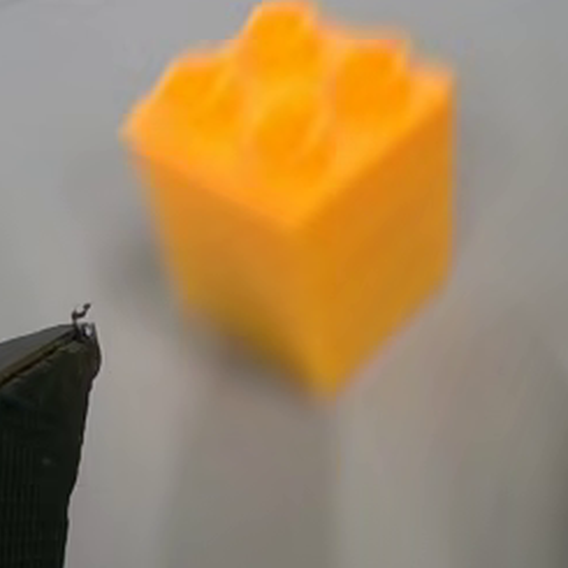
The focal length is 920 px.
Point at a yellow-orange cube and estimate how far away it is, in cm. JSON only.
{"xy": [295, 186], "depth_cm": 10.9}
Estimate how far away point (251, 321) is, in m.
0.128
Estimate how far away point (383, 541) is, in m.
0.119
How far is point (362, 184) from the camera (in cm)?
11.3
